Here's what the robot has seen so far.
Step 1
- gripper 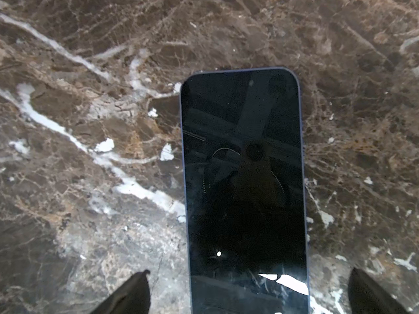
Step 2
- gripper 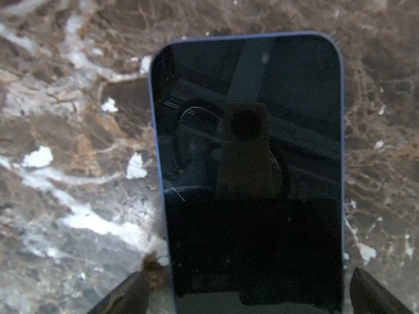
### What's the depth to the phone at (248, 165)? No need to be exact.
9 cm

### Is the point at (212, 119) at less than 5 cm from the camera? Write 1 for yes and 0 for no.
0

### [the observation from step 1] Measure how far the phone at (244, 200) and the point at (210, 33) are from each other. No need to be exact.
10 cm

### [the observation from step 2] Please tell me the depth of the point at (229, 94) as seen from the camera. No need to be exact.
9 cm

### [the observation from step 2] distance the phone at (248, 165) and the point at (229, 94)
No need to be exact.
3 cm

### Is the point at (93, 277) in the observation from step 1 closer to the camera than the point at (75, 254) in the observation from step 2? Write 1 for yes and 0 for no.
0

